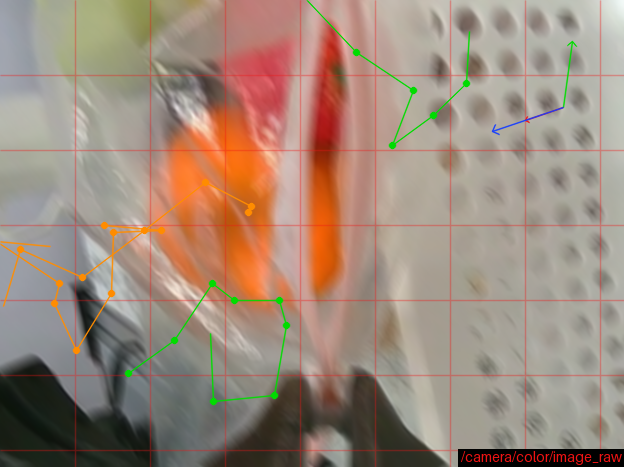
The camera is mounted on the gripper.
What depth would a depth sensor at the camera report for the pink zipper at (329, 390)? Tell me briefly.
The camera is 0.137 m from the pink zipper at (329, 390).
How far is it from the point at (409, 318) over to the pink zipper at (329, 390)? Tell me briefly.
They're about 0.048 m apart.
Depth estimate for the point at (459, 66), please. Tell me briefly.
Its depth is about 0.181 m.
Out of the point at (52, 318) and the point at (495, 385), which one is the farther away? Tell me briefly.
The point at (52, 318) is deeper.
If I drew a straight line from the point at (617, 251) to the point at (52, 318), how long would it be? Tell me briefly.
Roughly 0.686 m.
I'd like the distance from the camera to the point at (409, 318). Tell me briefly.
It's roughly 0.178 m from the lens.
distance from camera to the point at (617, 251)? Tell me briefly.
About 0.205 m.
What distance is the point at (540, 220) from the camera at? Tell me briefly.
Around 0.194 m.
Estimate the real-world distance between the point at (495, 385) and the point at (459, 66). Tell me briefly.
About 0.088 m, straight-line.
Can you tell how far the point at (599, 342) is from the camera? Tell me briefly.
Roughly 0.203 m from the viewpoint.
